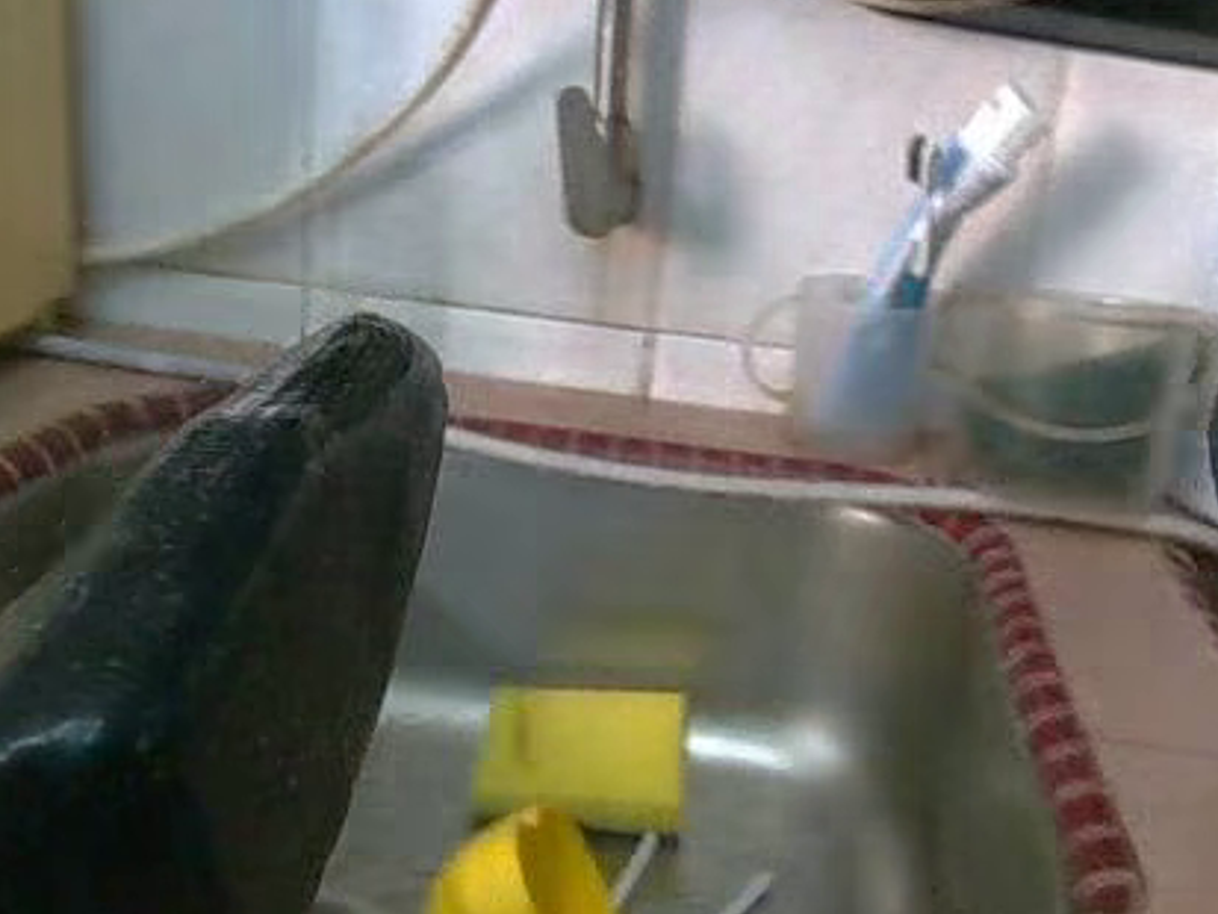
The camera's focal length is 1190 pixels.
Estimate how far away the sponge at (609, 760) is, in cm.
54.5
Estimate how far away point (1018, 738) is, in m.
0.38
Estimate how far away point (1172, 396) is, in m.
0.52
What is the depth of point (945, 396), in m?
0.54
